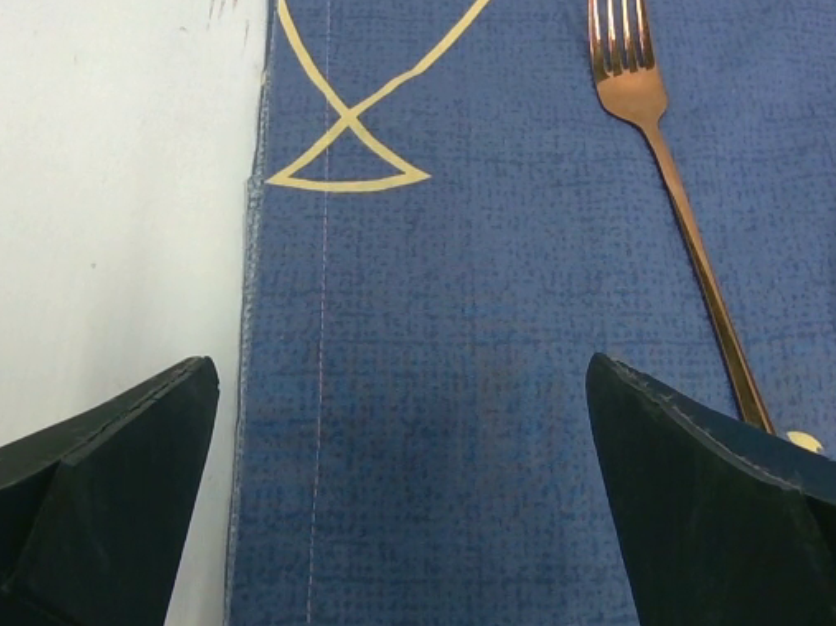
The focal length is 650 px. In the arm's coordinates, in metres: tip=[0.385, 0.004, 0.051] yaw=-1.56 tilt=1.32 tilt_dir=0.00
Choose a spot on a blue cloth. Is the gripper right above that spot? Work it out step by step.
Blue cloth: at (424, 537)
Going straight down, the gripper lands at: (395, 410)
Gap right in the picture ~ 0.008 m
Gap up in the picture ~ -0.033 m
Picture right, in the arm's axes = (cos(yaw), sin(yaw)) = (cos(-1.56), sin(-1.56)) = (0.011, -1.000)
Picture up, in the arm's axes = (-sin(yaw), cos(yaw)) = (1.000, 0.011)
Move = gap right * picture right + gap up * picture up = 0.008 * (0.011, -1.000) + (-0.033) * (1.000, 0.011) = (-0.033, -0.008) m
Goal = tip + move = (0.385, 0.004) + (-0.033, -0.008) = (0.352, -0.004) m
Length of the move = sqrt((-0.033)**2 + (-0.008)**2) = 0.034 m
Lined up (within 0.02 m)? 0.034 >= 0.02, so no
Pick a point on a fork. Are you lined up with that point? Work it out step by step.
Fork: at (629, 83)
Going straight down, the gripper lands at: (395, 410)
Gap right in the picture ~ 0.079 m
Gap up in the picture ~ 0.112 m
Picture right, in the arm's axes = (cos(yaw), sin(yaw)) = (cos(-1.56), sin(-1.56)) = (0.011, -1.000)
Picture up, in the arm's axes = (-sin(yaw), cos(yaw)) = (1.000, 0.011)
Move = gap right * picture right + gap up * picture up = 0.079 * (0.011, -1.000) + 0.112 * (1.000, 0.011) = (0.113, -0.078) m
Goal = tip + move = (0.385, 0.004) + (0.113, -0.078) = (0.498, -0.074) m
Length of the move = sqrt(0.113**2 + (-0.078)**2) = 0.137 m
Lined up (within 0.02 m)? 0.137 >= 0.02, so no
